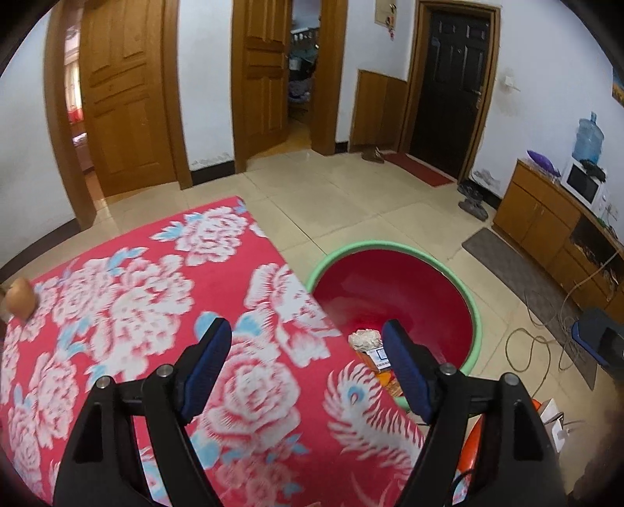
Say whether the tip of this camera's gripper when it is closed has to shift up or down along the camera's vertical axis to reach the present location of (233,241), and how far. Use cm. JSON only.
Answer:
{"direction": "up", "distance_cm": 5.8}

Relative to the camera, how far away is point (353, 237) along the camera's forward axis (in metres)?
1.242

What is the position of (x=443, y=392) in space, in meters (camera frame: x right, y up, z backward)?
(0.044, -0.044, -0.060)

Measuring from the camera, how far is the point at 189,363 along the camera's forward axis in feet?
0.246

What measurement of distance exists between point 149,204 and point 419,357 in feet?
6.073

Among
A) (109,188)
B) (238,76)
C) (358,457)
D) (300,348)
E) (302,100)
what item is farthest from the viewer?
(302,100)

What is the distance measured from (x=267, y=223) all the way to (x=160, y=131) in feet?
3.793

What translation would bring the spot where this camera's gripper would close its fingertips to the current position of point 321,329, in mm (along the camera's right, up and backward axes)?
(12, -36, -100)

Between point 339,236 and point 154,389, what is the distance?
1208 mm

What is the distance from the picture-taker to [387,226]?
4.368 ft

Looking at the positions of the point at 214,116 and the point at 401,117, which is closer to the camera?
the point at 214,116

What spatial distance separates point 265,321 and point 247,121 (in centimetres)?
205.6

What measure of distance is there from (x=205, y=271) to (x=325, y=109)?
2.123 metres

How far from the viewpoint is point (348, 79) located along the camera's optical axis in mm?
1681

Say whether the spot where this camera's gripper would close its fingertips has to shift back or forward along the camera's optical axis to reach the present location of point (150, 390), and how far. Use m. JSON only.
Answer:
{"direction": "back", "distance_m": 0.074}

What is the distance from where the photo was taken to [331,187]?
1.650 m

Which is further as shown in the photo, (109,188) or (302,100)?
(302,100)

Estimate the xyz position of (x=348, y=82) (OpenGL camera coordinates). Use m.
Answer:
(0.348, 1.570, -1.699)

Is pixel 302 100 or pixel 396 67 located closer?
pixel 396 67

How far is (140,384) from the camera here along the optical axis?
0.197ft

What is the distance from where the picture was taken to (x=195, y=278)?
0.884ft

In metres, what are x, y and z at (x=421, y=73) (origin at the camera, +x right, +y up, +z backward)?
(1.219, 2.015, -1.813)

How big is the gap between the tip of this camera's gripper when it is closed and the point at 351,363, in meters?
0.104

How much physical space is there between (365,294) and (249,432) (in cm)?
31.1

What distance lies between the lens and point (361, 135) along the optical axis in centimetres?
217.6

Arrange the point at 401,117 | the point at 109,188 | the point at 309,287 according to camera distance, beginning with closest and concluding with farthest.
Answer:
1. the point at 309,287
2. the point at 109,188
3. the point at 401,117

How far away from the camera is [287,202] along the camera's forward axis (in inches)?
57.35
